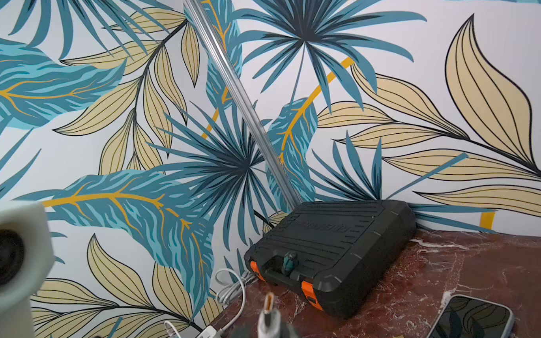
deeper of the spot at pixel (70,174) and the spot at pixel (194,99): spot at pixel (194,99)
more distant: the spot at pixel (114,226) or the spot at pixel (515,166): spot at pixel (114,226)
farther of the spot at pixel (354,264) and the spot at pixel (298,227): spot at pixel (298,227)
